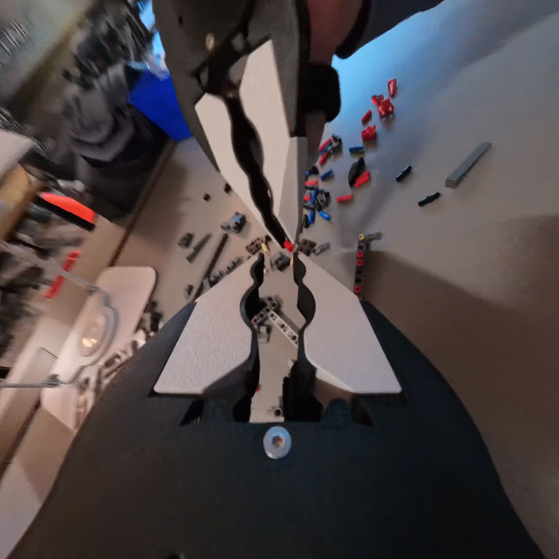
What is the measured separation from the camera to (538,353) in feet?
0.445

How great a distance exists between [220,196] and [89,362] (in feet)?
0.981

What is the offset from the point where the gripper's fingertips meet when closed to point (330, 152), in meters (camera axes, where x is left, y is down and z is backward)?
(-0.061, -0.136, -0.128)

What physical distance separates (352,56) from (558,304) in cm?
39.8

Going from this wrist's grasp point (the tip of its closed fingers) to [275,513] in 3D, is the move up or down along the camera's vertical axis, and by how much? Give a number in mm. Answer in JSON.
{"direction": "down", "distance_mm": 56}

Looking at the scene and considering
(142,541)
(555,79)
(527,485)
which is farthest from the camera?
(555,79)

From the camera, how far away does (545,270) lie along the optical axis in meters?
0.149

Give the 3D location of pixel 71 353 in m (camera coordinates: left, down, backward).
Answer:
(0.325, 0.115, -0.366)

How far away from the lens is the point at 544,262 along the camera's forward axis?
151 mm

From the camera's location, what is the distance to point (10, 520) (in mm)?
287

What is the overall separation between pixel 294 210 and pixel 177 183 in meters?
0.381

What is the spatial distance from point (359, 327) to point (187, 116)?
167mm

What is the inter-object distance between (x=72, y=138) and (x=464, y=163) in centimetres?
56.1

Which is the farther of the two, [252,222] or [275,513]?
[252,222]

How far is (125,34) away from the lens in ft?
1.506

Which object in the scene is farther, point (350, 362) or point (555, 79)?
point (555, 79)

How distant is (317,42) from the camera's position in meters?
0.125

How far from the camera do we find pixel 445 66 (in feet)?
0.829

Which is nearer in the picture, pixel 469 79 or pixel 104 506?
pixel 104 506

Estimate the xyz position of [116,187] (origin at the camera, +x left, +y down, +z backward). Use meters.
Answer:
(0.319, -0.179, -0.458)

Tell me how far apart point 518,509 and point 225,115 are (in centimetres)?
25.9

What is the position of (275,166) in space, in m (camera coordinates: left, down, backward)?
(0.002, -0.064, -0.133)

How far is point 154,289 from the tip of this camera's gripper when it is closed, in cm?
26.2

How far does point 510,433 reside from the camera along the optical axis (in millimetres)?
128

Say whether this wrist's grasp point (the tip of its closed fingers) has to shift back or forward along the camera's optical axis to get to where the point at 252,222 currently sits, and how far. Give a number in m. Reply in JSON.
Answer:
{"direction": "forward", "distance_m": 0.146}

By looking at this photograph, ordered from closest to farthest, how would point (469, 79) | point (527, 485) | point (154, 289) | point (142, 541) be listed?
point (142, 541), point (527, 485), point (469, 79), point (154, 289)

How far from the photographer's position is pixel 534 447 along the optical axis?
123mm
